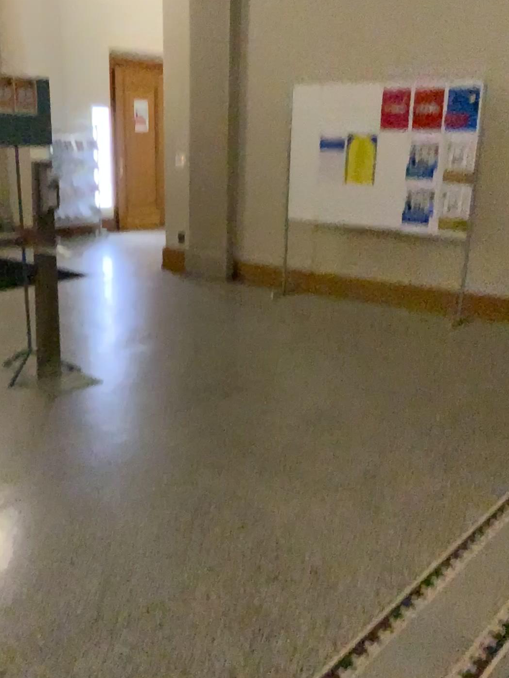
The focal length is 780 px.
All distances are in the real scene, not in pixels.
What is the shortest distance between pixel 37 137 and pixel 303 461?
2.55m

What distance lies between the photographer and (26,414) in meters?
4.40

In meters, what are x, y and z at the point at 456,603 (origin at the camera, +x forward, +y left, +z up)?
(2.70, -0.71, -0.93)

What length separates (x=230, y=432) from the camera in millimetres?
4248

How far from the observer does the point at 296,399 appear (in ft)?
15.7

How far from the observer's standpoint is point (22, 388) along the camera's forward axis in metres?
4.80

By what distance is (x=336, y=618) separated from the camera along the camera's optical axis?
102 inches

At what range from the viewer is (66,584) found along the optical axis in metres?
2.72

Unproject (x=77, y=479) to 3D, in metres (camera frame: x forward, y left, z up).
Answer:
(3.60, 0.83, -0.66)

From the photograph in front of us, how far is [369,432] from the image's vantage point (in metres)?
4.30

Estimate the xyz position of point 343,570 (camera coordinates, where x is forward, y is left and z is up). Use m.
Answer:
(2.90, -0.33, -0.87)

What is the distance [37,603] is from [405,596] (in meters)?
1.28

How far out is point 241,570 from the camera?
9.42ft

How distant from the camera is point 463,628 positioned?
2.56 meters
